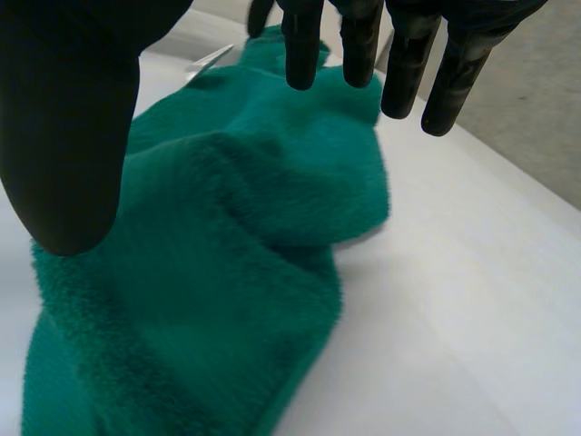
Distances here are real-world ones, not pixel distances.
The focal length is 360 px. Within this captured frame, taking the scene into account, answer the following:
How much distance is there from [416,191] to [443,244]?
81mm

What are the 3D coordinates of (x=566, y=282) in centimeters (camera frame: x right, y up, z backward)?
(26.7, -6.4, -33.8)

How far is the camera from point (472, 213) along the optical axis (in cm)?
37.6

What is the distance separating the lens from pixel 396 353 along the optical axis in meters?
0.19

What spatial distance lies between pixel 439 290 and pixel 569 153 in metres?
0.54

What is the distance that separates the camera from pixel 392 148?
0.44 m

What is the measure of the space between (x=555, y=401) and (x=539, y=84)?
617 mm

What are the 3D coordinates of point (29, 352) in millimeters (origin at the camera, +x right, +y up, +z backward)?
(-97, -52, -134)

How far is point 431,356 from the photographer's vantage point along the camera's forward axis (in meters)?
0.20

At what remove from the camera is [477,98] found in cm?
71.8

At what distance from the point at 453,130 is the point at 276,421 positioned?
66.4 cm

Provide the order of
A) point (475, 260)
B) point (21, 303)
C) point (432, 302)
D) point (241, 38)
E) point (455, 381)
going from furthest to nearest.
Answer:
point (241, 38) → point (475, 260) → point (432, 302) → point (455, 381) → point (21, 303)

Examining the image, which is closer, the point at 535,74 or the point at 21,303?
the point at 21,303

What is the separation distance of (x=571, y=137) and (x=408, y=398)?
0.64 metres

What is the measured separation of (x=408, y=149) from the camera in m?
0.46

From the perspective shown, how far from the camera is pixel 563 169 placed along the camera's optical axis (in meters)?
0.61

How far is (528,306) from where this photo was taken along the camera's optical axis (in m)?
0.28

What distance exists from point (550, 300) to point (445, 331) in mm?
148

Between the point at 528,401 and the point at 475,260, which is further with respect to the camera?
the point at 475,260

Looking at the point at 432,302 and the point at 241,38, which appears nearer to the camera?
the point at 432,302

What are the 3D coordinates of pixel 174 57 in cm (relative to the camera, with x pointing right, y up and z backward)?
(-12.9, 18.0, -40.7)

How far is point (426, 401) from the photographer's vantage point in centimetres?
17.3

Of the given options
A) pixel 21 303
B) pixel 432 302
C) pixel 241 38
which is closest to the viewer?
pixel 21 303
